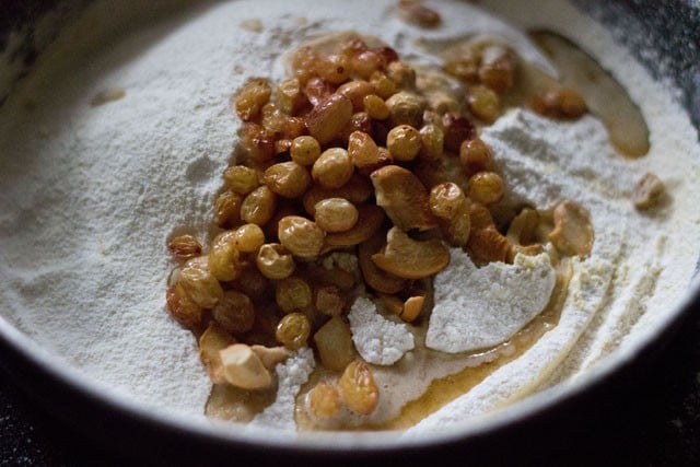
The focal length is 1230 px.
The scene depth at the roasted nut near (x=411, y=256) is 0.32 m.
The scene depth at the point at (x=606, y=310) is 0.33 m.
The scene depth at the point at (x=286, y=176) is 0.32 m.
The scene depth at the point at (x=685, y=351) is 0.32 m.
The scene depth at the point at (x=445, y=97) is 0.35 m.
The segment joining the roasted nut near (x=411, y=256) and the point at (x=606, y=310) has a length of 0.05 m.
